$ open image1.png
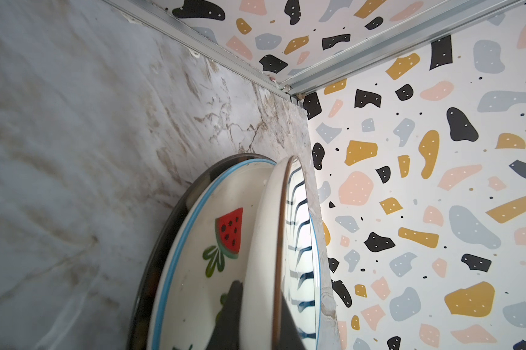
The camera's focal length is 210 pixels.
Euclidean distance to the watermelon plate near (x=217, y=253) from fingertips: 4.5 cm.
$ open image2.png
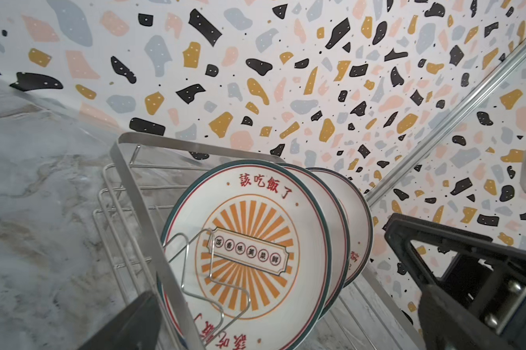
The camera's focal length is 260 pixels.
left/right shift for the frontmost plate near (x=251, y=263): Left 3.5 cm.
